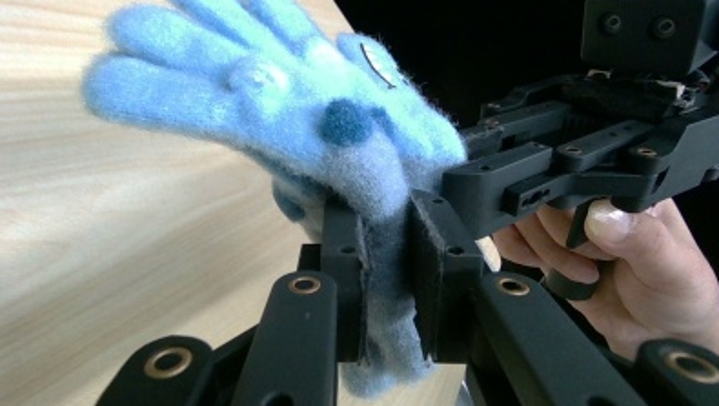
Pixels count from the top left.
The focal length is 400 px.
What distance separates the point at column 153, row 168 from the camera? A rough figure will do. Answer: Approx. 22 cm.
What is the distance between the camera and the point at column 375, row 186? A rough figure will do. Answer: Approx. 9 cm.
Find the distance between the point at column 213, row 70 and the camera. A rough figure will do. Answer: Approx. 8 cm.
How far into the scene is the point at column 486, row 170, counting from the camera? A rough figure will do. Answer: Approx. 10 cm.
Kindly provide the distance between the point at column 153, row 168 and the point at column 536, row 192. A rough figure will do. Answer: Approx. 20 cm.
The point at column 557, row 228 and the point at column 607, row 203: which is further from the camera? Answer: The point at column 557, row 228.
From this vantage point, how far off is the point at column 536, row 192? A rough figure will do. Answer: Approx. 12 cm.
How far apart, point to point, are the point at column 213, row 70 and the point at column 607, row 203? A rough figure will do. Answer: Approx. 14 cm.
